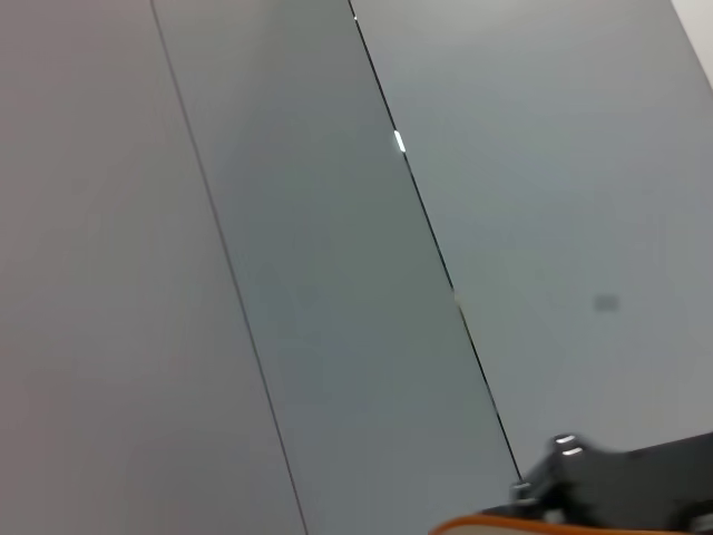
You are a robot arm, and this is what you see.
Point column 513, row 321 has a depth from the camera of nine hundred forty-six millimetres.
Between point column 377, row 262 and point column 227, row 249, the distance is two hundred forty-six millimetres.
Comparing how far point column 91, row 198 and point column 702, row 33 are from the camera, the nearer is point column 91, row 198.
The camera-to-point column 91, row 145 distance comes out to six hundred twenty-nine millimetres.
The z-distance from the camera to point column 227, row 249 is seven hundred nine millimetres.
